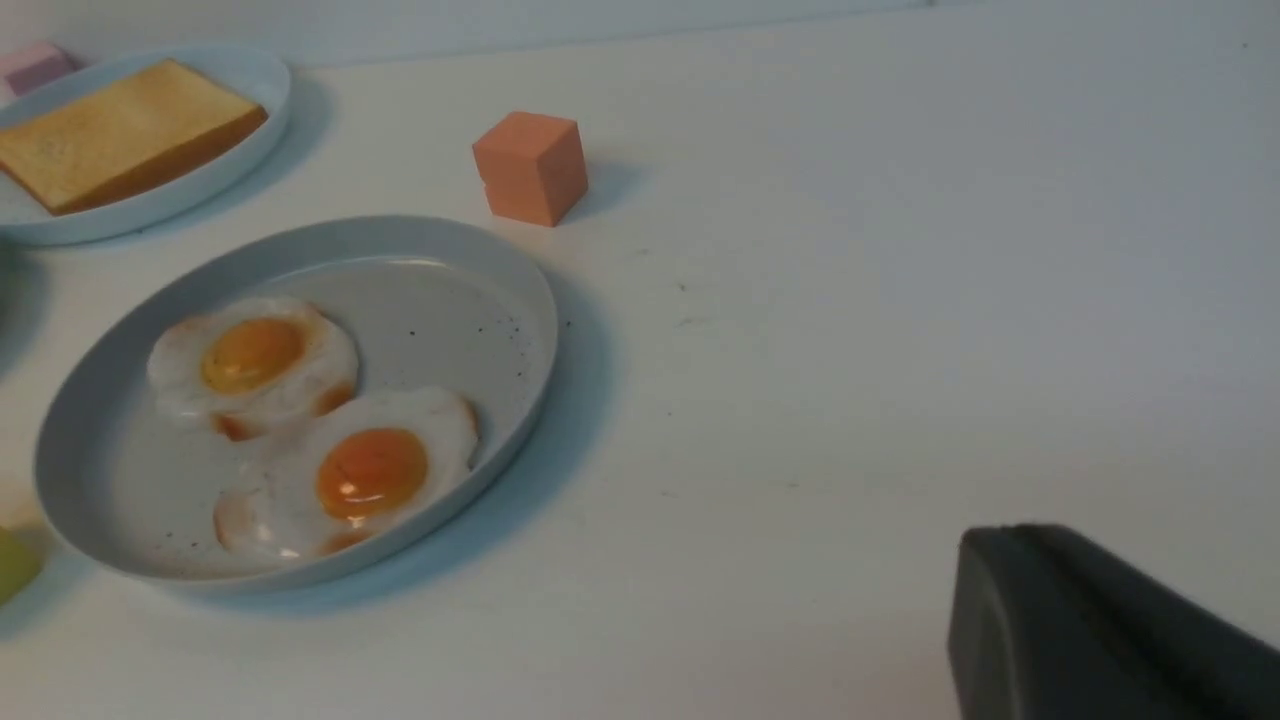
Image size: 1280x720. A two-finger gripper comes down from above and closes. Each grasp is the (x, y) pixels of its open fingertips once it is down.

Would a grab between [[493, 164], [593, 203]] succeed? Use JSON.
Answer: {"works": true}

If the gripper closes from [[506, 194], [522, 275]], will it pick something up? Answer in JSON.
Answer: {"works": false, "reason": "finger_hits_object"}

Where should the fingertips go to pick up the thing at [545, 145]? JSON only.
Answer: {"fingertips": [[479, 187], [593, 190]]}

